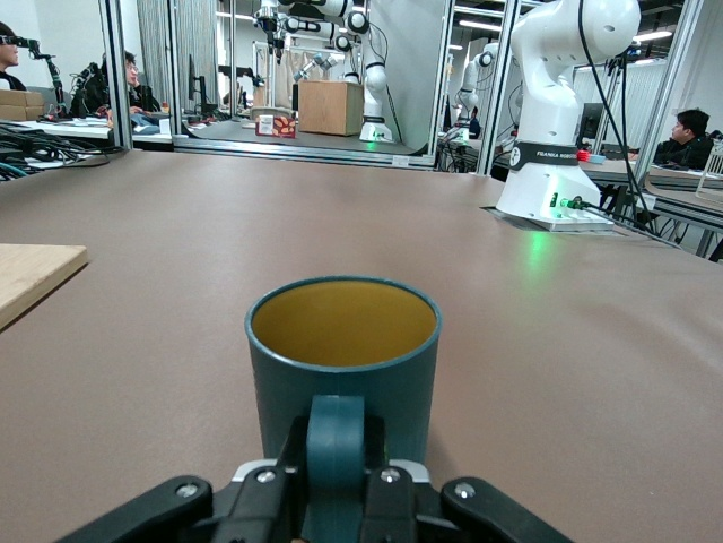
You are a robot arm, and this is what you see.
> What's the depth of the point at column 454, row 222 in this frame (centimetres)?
About 81.8 cm
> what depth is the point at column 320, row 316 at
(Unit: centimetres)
About 19.6 cm
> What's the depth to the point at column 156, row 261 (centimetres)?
About 49.4 cm
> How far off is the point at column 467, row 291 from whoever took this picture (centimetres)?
About 48.6 cm
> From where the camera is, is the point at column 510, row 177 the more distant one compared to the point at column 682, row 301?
Yes
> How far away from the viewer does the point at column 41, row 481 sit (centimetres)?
About 20.8 cm
